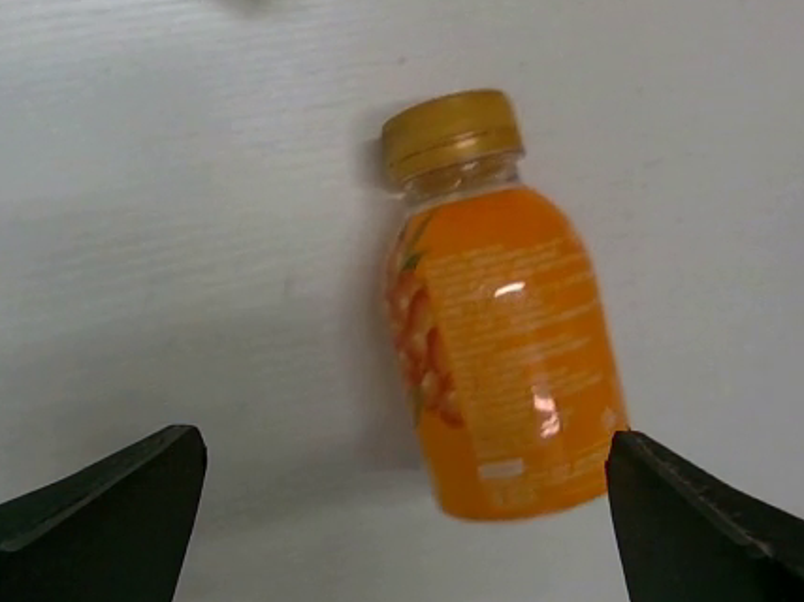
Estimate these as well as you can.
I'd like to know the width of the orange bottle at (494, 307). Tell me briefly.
Around 5.7 centimeters across.
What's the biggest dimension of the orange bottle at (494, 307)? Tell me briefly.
11.4 centimeters or so.
